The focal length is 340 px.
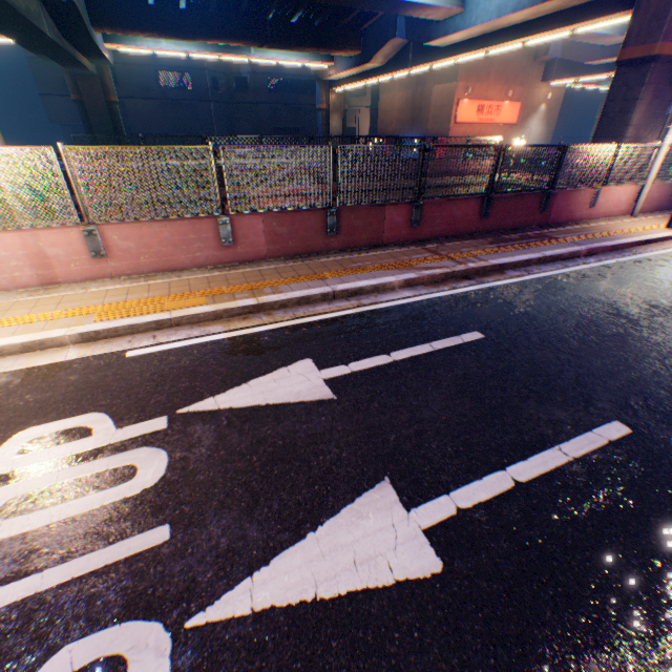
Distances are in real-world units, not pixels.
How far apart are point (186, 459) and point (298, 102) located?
51510 mm

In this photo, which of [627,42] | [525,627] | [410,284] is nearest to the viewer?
[525,627]

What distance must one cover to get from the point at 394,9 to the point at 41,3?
55.3ft

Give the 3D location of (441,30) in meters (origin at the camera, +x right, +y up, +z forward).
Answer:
(5.75, 16.61, 18.30)

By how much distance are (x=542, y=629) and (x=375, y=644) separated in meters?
1.07

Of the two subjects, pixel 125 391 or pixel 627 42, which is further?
pixel 627 42

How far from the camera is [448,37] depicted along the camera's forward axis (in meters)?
18.0

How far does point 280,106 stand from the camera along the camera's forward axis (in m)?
43.2

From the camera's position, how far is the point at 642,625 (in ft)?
7.04

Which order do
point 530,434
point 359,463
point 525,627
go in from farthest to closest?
point 530,434
point 359,463
point 525,627

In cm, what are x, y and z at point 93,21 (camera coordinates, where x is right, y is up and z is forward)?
(-1410, 1832, 1958)

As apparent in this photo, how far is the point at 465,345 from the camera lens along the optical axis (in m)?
4.98

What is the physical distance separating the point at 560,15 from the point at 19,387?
22001 mm

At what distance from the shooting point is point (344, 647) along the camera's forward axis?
6.71 feet

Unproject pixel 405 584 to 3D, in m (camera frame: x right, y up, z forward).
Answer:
(0.49, -1.72, 2.33)

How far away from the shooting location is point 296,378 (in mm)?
4293

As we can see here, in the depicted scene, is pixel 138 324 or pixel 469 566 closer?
pixel 469 566

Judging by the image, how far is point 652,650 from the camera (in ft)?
6.70

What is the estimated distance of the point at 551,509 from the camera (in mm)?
2807

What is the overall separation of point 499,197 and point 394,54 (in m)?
22.0

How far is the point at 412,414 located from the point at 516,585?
171cm

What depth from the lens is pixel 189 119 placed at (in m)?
40.3
